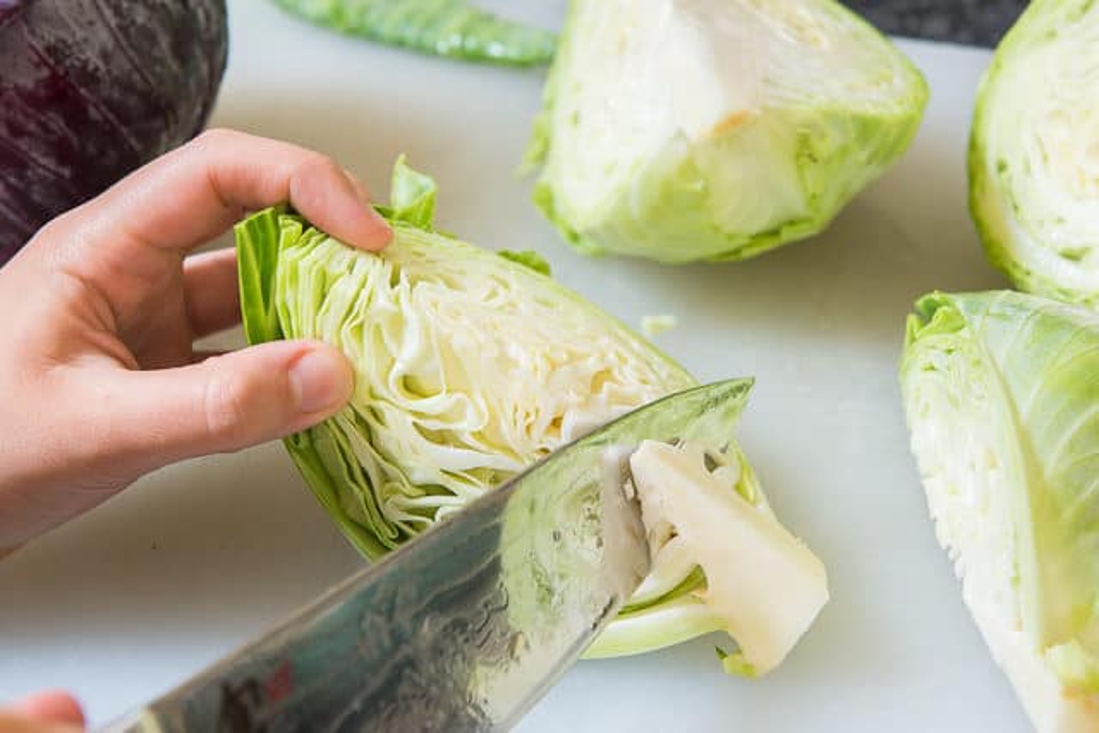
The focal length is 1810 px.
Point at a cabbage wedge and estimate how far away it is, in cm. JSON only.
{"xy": [510, 409], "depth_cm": 37.5}
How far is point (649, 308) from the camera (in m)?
0.476
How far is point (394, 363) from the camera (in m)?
0.376
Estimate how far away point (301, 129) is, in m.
0.533
